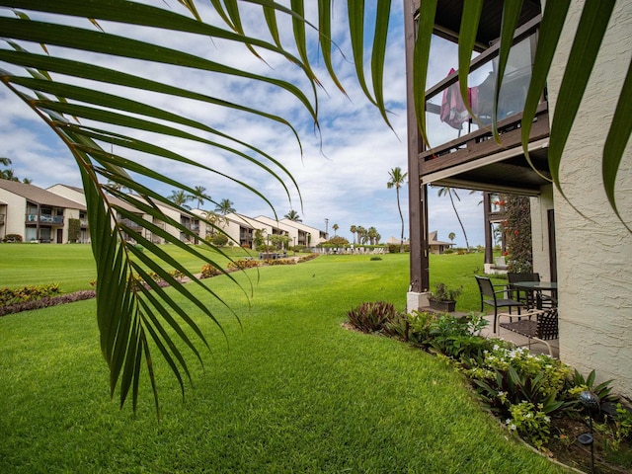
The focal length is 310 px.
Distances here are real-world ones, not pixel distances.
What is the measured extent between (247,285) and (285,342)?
8.27 metres

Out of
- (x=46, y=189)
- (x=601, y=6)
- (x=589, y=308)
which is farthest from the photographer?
(x=46, y=189)

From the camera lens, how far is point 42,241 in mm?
37500

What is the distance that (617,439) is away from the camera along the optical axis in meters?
2.63

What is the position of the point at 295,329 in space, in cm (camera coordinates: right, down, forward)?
(-42, 192, 634)

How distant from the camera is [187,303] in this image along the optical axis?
9109mm

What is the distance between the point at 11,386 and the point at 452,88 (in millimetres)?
7999

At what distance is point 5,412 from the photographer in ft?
11.0

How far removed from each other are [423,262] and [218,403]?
457 centimetres

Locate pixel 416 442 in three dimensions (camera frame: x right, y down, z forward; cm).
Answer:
(89, 182, 270)

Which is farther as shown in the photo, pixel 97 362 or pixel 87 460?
pixel 97 362

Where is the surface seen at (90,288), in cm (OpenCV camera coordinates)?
(-874, 201, 1184)

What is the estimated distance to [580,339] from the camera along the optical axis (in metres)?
3.33

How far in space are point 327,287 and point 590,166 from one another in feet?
32.5

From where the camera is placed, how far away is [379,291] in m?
11.1

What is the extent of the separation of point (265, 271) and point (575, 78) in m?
20.2

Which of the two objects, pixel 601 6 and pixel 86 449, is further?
pixel 86 449

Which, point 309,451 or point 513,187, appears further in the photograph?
point 513,187

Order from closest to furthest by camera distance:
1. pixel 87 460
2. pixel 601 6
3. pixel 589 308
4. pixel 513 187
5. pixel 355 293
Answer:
pixel 601 6
pixel 87 460
pixel 589 308
pixel 513 187
pixel 355 293

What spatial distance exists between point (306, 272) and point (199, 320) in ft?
38.7

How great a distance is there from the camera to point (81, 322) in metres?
7.12

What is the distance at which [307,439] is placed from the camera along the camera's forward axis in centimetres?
275

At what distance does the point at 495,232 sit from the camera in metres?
18.5
